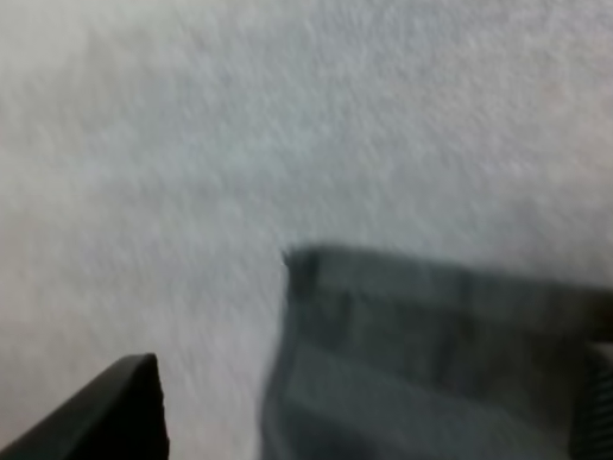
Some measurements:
Input: What's the distance from my viewpoint to pixel x=574, y=193?
Output: Close to 268 mm.
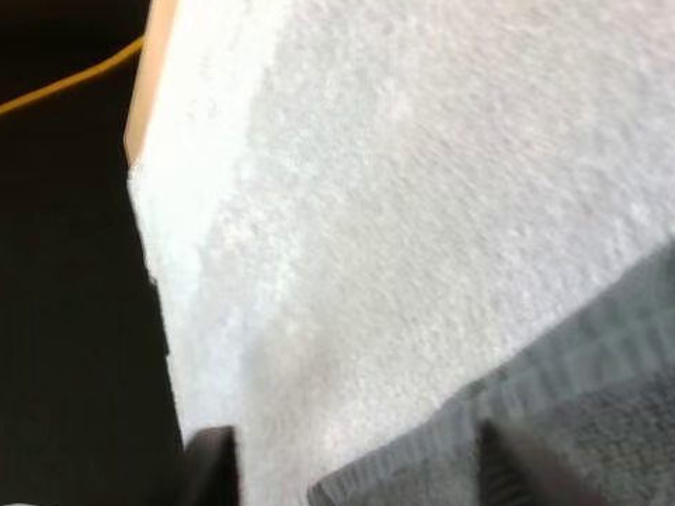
Input: What's the distance from my viewpoint to pixel x=507, y=98?
Output: Close to 270 mm.
